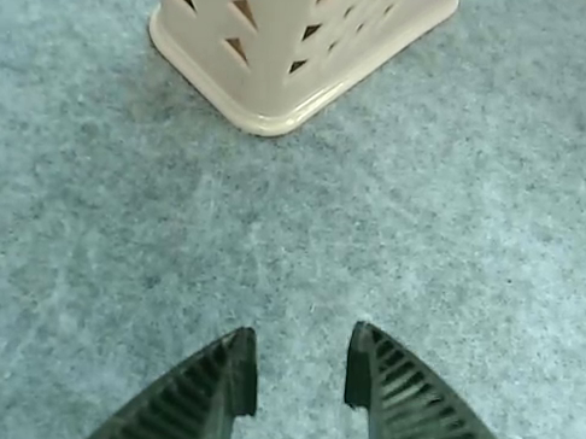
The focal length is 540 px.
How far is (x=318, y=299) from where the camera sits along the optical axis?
17.9 cm

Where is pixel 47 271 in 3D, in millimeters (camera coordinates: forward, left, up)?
(162, 73, -16)

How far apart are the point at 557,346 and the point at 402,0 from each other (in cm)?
14.0

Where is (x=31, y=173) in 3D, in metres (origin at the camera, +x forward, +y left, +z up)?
(0.175, 0.083, 0.015)

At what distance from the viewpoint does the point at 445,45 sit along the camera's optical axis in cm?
24.9

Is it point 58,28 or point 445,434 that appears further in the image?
point 58,28

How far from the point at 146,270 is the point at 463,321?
0.355 feet

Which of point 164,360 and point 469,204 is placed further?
point 469,204

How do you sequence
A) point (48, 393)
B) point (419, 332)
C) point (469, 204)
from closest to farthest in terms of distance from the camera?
point (48, 393) < point (419, 332) < point (469, 204)

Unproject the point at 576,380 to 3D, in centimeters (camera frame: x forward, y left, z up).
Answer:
(18.9, -9.9, -5.6)

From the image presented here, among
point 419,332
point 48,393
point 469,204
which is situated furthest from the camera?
point 469,204

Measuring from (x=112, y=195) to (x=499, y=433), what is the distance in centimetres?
14.7

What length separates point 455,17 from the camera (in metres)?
0.260

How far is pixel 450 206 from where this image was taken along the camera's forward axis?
0.685 ft

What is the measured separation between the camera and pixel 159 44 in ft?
0.661

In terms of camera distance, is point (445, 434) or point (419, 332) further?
point (419, 332)

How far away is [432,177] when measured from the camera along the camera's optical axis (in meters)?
0.213

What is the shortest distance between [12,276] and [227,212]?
67 mm

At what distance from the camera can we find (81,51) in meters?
0.199

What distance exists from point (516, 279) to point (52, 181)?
0.542 ft

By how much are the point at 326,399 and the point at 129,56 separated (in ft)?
0.461

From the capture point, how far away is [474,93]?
0.788 feet

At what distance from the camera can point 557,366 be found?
0.190 metres
